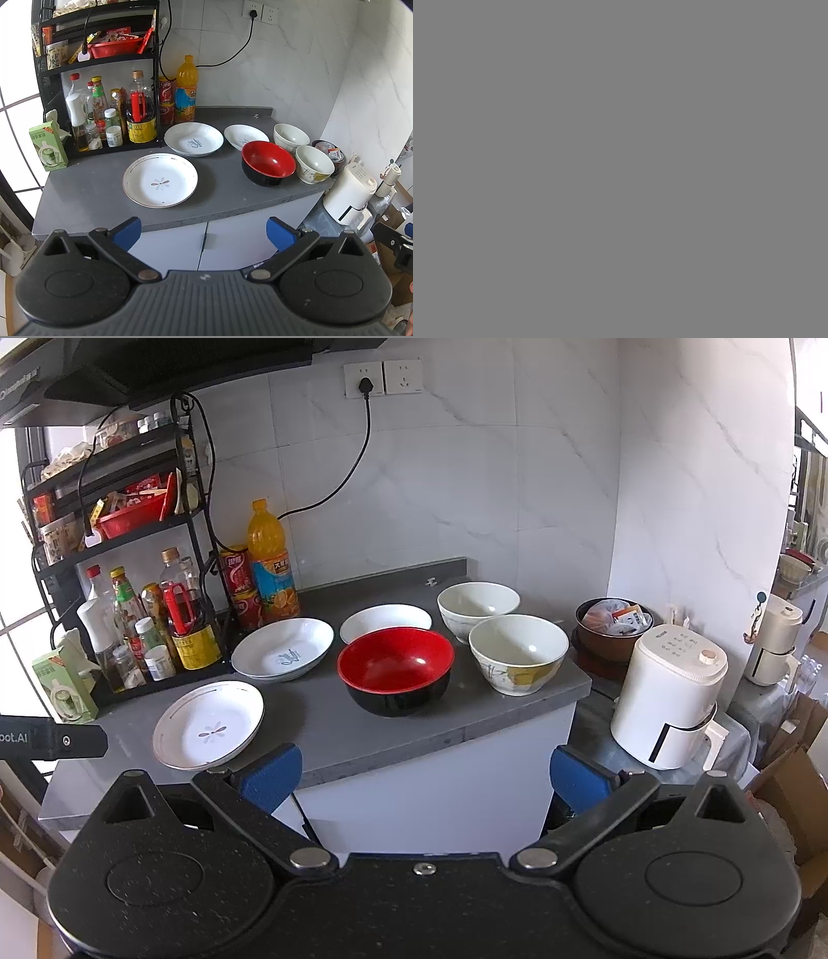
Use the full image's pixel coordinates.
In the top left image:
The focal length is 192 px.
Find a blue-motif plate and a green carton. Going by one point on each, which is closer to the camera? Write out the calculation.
Blue-motif plate: pixel (194, 139), depth ≈ 69.1 cm
Green carton: pixel (49, 147), depth ≈ 44.8 cm
Depths: 44.8 < 69.1
Closer to the camera: green carton
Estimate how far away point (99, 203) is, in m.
0.444
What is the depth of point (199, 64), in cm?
68.2
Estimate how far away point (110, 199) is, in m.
0.459
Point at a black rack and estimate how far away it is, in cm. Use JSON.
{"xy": [103, 62], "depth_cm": 42.8}
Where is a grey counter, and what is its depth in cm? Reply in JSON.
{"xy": [90, 196], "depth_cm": 45.4}
